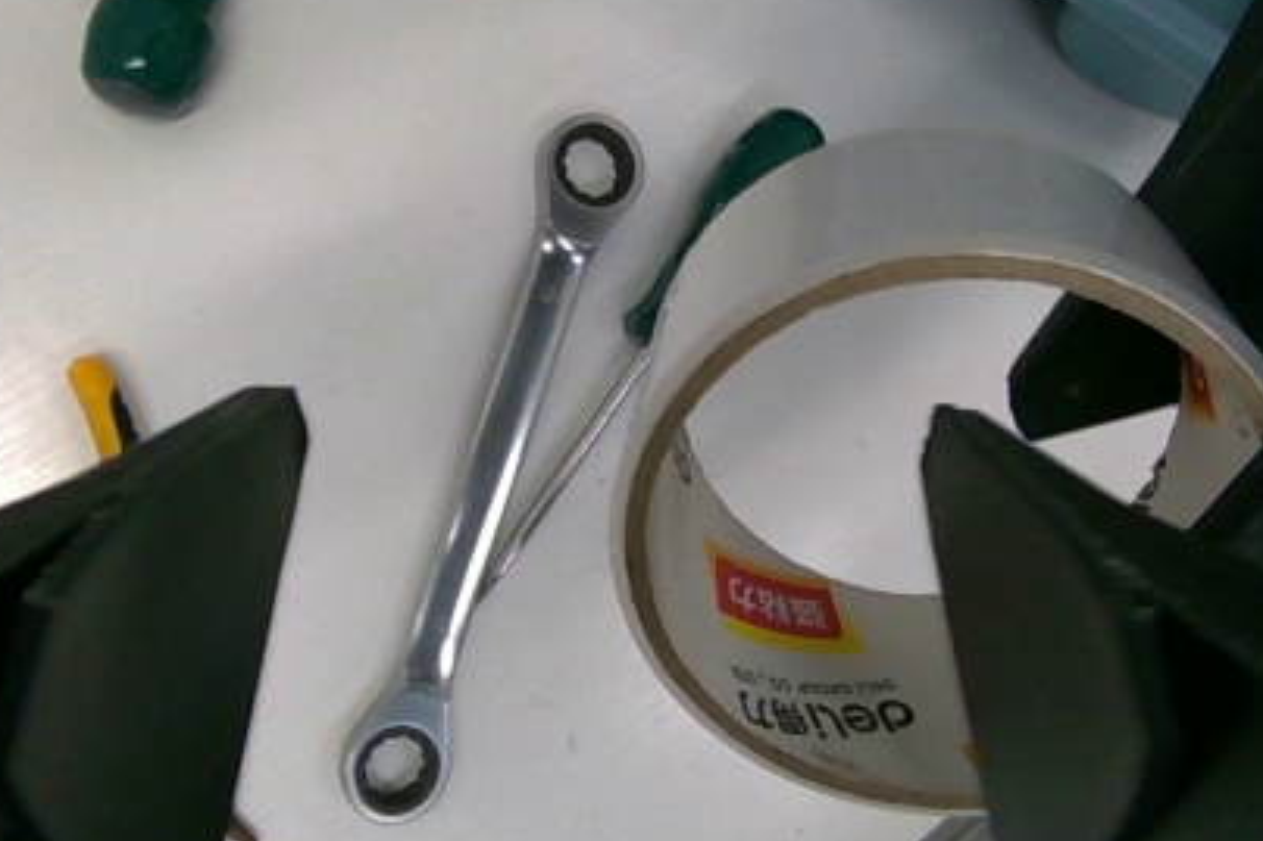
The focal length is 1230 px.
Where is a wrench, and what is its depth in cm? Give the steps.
Location: (579, 207)
Endpoints: (377, 820), (605, 119)
Span in pixels = √((605 − 377)² + (820 − 119)²) = 737 px
Real span ≈ 23.2 cm
Depth = focal length × real span / span in pixels = 1230 × 23.2 / 737 = 38.7 cm
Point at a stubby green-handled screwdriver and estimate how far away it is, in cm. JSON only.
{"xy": [148, 42], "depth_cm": 34.1}
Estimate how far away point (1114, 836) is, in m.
0.090
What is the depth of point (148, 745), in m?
0.109
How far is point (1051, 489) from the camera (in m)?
0.109
